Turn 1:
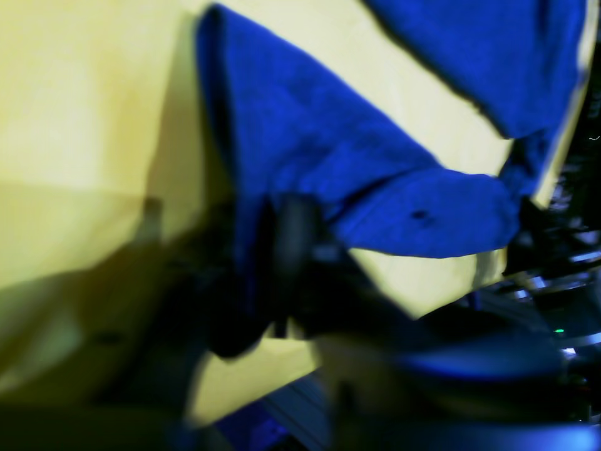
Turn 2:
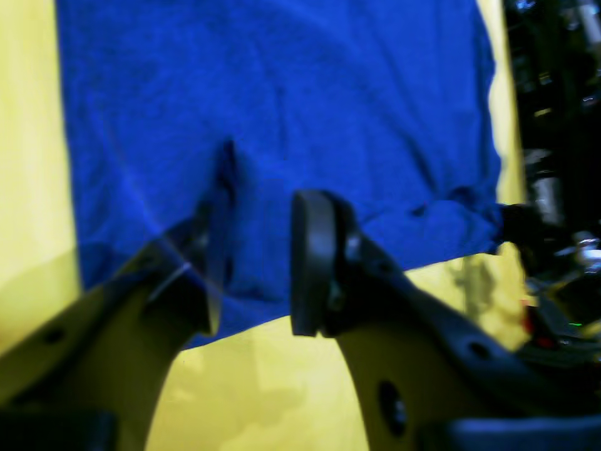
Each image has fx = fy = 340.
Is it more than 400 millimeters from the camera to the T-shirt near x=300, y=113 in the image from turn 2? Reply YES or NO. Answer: NO
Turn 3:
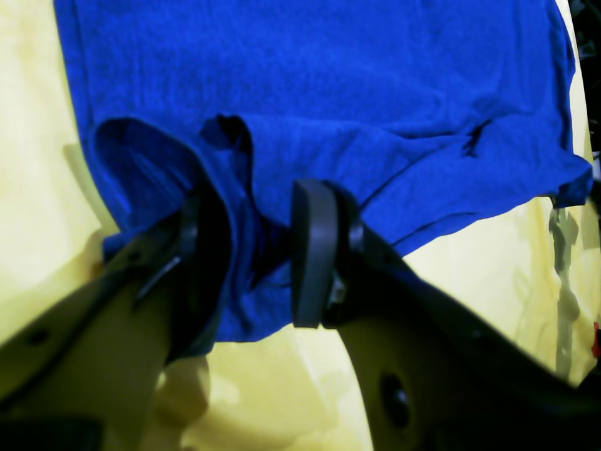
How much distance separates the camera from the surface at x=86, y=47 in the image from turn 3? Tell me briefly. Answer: 118 millimeters from the camera.
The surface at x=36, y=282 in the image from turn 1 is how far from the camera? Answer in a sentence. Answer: It's about 84 millimeters away.
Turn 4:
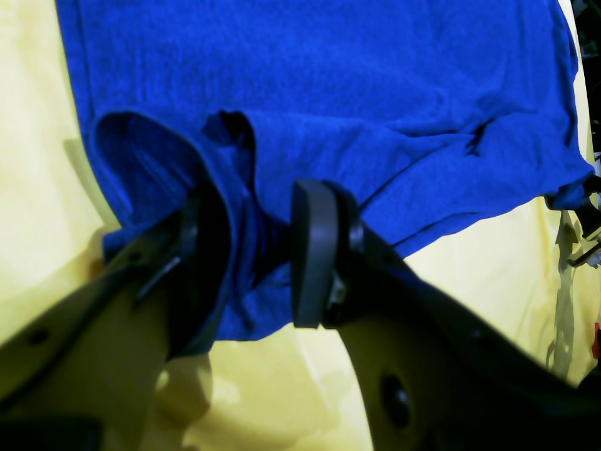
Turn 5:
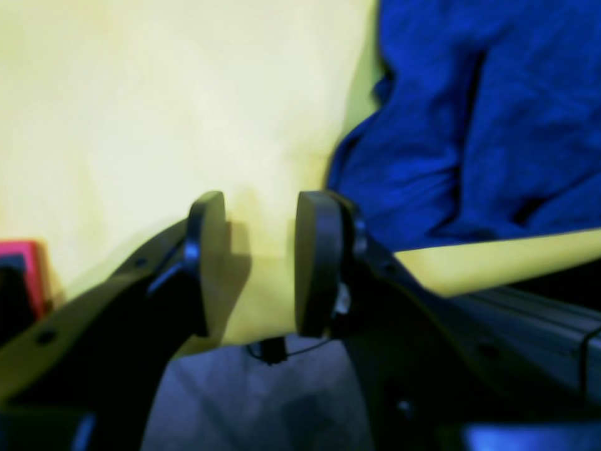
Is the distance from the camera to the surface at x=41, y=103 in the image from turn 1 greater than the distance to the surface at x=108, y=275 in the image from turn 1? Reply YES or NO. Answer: NO
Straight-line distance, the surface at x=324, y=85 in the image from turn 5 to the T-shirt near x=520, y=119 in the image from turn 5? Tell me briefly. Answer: approx 125 millimeters
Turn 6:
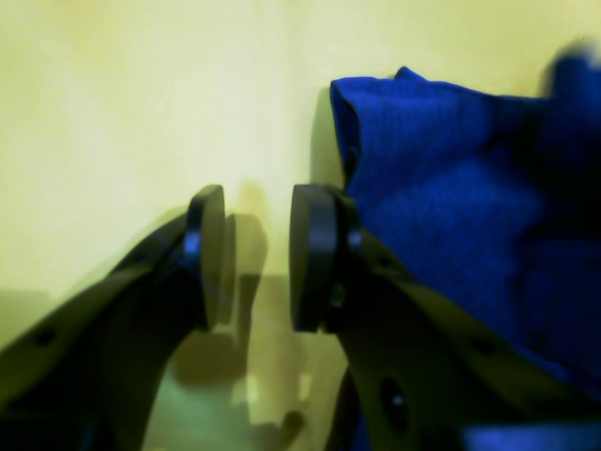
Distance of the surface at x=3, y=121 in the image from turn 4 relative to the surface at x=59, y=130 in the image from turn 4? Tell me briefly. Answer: About 15 millimeters.
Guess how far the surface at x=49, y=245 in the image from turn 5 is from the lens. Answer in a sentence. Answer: I'd estimate 123 millimeters.
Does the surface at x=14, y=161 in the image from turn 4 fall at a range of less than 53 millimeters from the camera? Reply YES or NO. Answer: NO
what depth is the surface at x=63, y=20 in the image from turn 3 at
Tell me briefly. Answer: About 113 millimeters from the camera.
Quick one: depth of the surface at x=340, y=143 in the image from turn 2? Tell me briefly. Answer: Maybe 271 millimeters.
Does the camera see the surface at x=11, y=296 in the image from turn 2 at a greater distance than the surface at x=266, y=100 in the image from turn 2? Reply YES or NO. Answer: NO
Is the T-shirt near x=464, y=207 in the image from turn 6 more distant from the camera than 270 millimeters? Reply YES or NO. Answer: NO
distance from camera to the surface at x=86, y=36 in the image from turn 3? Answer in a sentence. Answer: It's roughly 118 millimeters from the lens.
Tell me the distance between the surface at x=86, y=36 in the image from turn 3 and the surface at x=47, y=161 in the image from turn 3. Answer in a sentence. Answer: It's about 49 millimeters.
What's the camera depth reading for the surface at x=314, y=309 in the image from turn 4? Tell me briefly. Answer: 96 millimeters from the camera.
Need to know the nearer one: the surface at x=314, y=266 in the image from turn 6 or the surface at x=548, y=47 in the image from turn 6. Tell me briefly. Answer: the surface at x=314, y=266 in the image from turn 6
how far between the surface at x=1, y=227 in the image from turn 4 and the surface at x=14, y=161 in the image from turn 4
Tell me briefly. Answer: 22 millimeters
